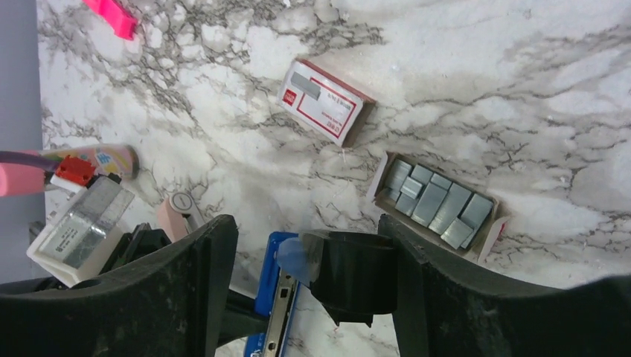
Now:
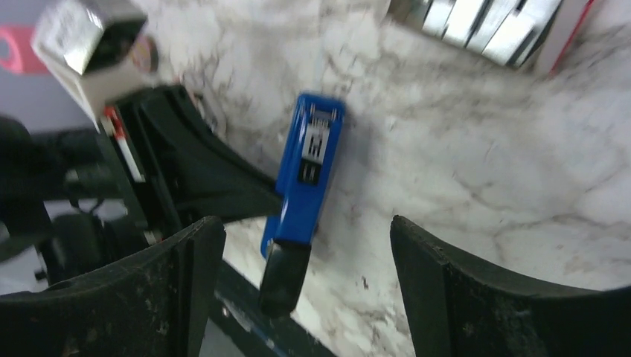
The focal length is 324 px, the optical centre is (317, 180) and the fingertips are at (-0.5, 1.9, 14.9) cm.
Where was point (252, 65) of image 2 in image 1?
[242, 197]
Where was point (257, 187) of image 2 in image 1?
[241, 315]
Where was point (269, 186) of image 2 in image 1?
[250, 310]
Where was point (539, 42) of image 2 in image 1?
[476, 237]
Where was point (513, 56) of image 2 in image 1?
[461, 245]
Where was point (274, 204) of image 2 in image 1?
[256, 324]
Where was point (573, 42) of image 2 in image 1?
[496, 238]
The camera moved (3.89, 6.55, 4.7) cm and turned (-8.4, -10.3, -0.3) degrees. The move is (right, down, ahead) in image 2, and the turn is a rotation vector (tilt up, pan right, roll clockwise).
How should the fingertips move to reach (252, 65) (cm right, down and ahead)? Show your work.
Match in image 1: (242, 197)
Lens distortion: small
With the camera's turn undone = (242, 197) rotated by (8.4, 10.3, 0.3) degrees = (302, 149)
Parallax in y = 149 − 65 = 84 px
Pixels from centre = 149 − 180 = -31 px
Depth = (focal length × move down − pixels from centre × move ahead) / parallax = (324 × 6.55 − (-31) × 4.7) / 84 = (2122.2 − (-145.7)) / 84 = 2267.9 / 84 = 27.0 cm
Right of the camera = (x − centre x) × depth / focal length = (252 − 317) × 27.0 / 324 = -5.4 cm
Down from the camera = (y − centre y) × depth / focal length = (65 − 180) × 27.0 / 324 = -9.6 cm
From the fingertips = (right, down, depth) − fingertips = (-5.4, -9.6, 27.0) − (-0.5, 1.9, 14.9) = (-4.9, -11.5, 12.1) cm
Between the fingers? no
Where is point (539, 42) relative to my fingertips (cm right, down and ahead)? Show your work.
Match in image 1: (476, 237)
Lens distortion: small
With the camera's turn undone = (476, 237) rotated by (8.4, 10.3, 0.3) degrees = (553, 194)
Parallax in y = 194 − 42 = 152 px
Pixels from centre = 194 − 180 = 14 px
Depth = (focal length × move down − pixels from centre × move ahead) / parallax = (324 × 6.55 − 14 × 4.7) / 152 = (2122.2 − 65.8) / 152 = 2056.4 / 152 = 13.5 cm
Right of the camera ≈ 9.4 cm
Down from the camera ≈ -5.9 cm
From the fingertips = (right, down, depth) − fingertips = (9.4, -5.9, 13.5) − (-0.5, 1.9, 14.9) = (9.9, -7.8, -1.4) cm
Between the fingers? no
